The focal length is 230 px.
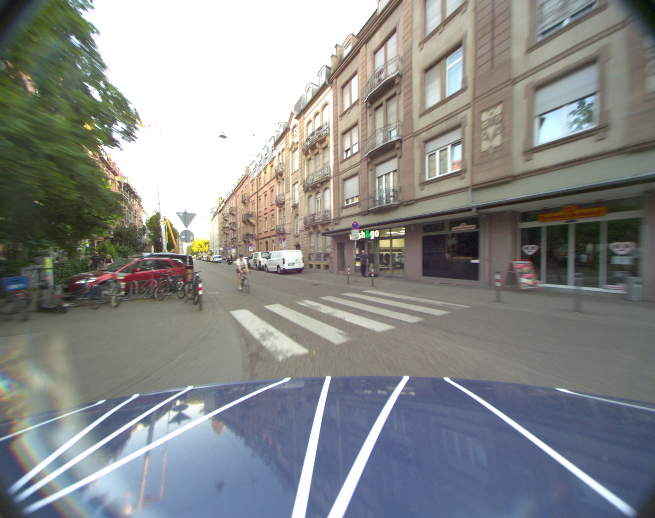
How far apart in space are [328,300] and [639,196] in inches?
359

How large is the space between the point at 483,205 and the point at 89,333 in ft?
42.6

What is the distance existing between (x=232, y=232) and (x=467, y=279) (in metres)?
56.3

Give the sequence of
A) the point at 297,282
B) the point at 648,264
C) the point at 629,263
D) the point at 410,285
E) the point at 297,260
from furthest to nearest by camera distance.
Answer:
the point at 297,260 → the point at 297,282 → the point at 410,285 → the point at 629,263 → the point at 648,264

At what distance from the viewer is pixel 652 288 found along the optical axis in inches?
235

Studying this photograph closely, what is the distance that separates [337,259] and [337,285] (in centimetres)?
643

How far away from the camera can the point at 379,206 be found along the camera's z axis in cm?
1371

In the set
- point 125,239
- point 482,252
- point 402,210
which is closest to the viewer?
point 482,252

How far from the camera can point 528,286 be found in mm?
7644

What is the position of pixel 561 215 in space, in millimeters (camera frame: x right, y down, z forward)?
(7793, -1530, 7690)

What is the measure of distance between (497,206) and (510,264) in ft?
7.66

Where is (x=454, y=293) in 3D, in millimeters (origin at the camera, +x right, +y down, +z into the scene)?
(4823, 1196, 8800)

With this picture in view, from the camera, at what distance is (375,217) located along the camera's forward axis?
1461 cm

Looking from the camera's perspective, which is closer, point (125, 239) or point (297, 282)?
point (297, 282)

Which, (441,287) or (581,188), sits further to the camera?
(441,287)

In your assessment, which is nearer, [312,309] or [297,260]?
[312,309]

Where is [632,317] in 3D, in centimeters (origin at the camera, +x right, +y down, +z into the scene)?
(700, 128, 531)

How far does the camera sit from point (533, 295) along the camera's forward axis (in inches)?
309

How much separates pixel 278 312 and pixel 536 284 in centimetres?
931

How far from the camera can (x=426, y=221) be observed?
1055cm

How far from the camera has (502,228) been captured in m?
8.74

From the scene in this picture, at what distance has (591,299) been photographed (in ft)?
22.9

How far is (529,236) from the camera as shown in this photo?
44.2 ft
